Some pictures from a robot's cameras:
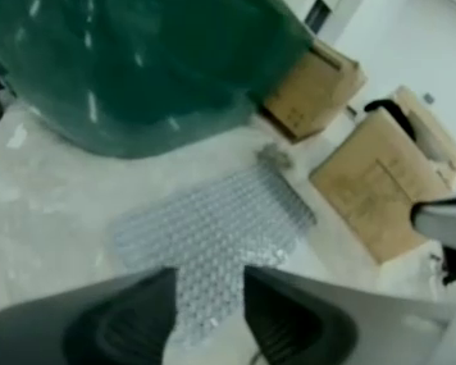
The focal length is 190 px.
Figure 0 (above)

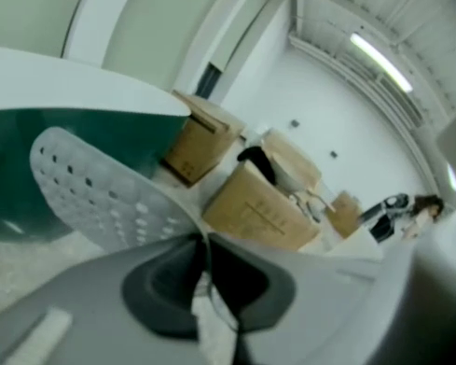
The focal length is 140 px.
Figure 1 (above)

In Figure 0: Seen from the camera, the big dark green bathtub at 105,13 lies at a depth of 0.17 m.
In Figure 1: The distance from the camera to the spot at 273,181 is 0.73 m.
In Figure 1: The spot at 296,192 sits 0.77 m from the camera.
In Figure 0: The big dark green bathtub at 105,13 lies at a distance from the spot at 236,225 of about 0.56 m.
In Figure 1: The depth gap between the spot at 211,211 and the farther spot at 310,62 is 1.37 m.
